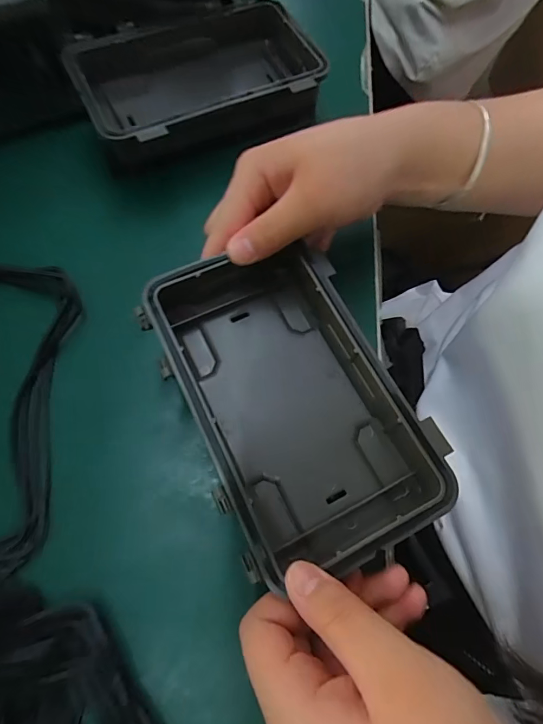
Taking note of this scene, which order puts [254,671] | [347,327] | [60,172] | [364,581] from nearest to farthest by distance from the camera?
[254,671]
[364,581]
[347,327]
[60,172]

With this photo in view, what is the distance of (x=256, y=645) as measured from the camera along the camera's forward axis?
15.6 cm

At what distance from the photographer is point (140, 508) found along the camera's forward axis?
0.228 meters

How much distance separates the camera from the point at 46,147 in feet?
0.981

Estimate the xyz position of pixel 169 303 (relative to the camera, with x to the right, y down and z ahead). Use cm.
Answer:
(-6.1, -3.5, 24.6)

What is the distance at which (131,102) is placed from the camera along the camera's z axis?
31.0 cm

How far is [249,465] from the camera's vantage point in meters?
0.219

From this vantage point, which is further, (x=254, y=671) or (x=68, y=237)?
(x=68, y=237)

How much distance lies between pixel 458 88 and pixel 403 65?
128 millimetres

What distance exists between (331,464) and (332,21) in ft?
1.757

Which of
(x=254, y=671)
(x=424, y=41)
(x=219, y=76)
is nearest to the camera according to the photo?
(x=254, y=671)

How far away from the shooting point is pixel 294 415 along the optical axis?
0.231 m

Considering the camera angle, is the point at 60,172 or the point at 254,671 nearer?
the point at 254,671

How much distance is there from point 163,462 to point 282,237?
0.469 ft

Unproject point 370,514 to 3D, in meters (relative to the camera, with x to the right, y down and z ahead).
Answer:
(0.051, 0.078, 0.209)

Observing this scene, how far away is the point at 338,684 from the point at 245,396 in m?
0.135

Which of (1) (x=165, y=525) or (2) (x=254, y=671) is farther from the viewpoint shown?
(1) (x=165, y=525)

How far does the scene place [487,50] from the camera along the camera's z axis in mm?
653

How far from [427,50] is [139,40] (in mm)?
544

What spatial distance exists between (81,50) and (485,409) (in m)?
0.359

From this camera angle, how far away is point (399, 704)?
12.7cm

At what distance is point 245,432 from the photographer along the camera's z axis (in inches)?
8.88

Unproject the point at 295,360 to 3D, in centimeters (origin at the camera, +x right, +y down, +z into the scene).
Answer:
(1.4, -0.1, 24.3)
